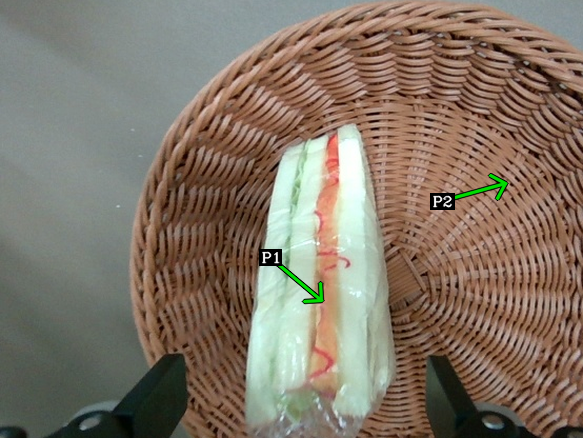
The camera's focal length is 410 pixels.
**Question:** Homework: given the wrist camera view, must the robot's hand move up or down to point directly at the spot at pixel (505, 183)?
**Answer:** Up.

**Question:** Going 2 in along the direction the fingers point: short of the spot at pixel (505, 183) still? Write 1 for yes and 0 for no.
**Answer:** 1

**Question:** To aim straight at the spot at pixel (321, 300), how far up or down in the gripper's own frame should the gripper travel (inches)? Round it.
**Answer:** 1 in up.

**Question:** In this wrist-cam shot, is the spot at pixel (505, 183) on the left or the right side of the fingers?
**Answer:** Right.

